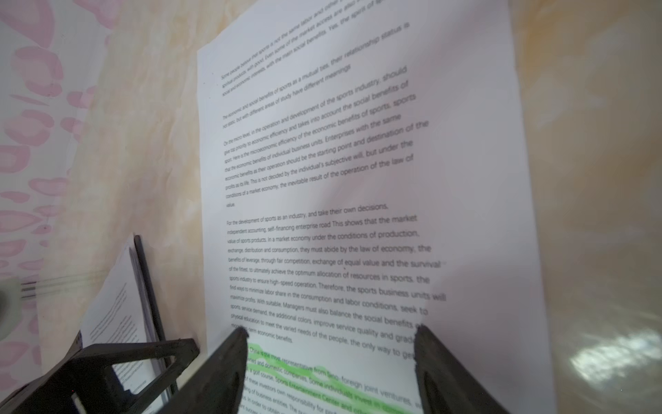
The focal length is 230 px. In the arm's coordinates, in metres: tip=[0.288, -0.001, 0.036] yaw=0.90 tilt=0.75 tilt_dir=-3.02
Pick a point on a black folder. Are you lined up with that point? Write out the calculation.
Black folder: at (148, 283)
Spot straight below the gripper: (357, 315)
Offset right in the picture ≈ -0.240 m
Offset up in the picture ≈ -0.018 m (measured in the arm's xy plane; from this camera angle, the point appears above the landing spot)
Picture right, in the arm's axes = (cos(yaw), sin(yaw)) = (cos(0.90), sin(0.90)) = (0.622, 0.783)
Picture up, in the arm's axes = (-sin(yaw), cos(yaw)) = (-0.783, 0.622)
Move = offset right × picture right + offset up × picture up = -0.240 × (0.622, 0.783) + (-0.018) × (-0.783, 0.622) = (-0.135, -0.199) m
Target = tip + move = (0.288, -0.001) + (-0.135, -0.199) = (0.153, -0.200) m
Length of the move = √((-0.135)² + (-0.199)²) = 0.240 m
Lined up (within 0.02 m)? 0.240 ≥ 0.02, so no
